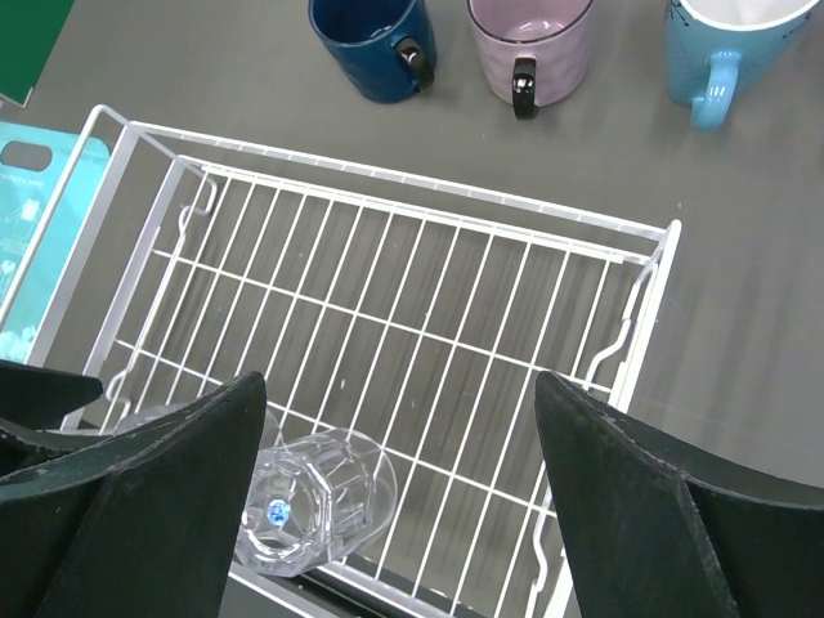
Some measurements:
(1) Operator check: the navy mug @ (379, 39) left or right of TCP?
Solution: My answer: left.
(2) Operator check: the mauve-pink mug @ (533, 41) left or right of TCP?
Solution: My answer: right.
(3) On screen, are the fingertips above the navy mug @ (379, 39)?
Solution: No.
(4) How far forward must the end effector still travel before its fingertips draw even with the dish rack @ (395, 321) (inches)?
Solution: Around 7.0 in to go.
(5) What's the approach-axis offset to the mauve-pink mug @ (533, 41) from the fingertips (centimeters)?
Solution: The mauve-pink mug @ (533, 41) is 27.4 cm ahead.
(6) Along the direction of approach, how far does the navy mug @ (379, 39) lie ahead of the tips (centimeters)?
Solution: Close to 31.4 cm.
